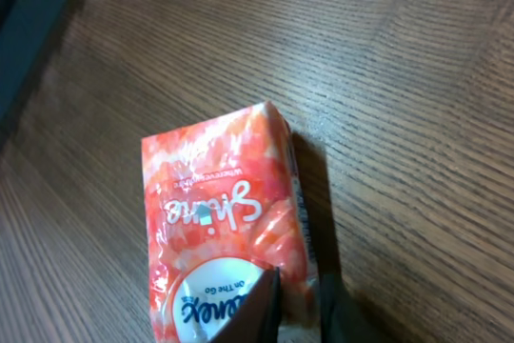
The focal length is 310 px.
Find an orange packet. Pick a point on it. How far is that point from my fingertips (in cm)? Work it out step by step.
Where the fingertips would meet: at (300, 284), depth ≈ 9.5 cm
Orange packet: at (226, 215), depth ≈ 9.8 cm
Forward = object depth - fingertip depth = 9.8 - 9.5 = 0.3 cm
Right of the fingertips ≈ -2.3 cm
Down from the fingertips ≈ -2.1 cm
Distance = √(forward² + right² + down²) = √(0.3² + (-2.3)² + (-2.1)²) = 3.1 cm
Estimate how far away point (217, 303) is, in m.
0.09
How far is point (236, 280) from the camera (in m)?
0.09
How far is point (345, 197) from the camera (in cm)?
11.2
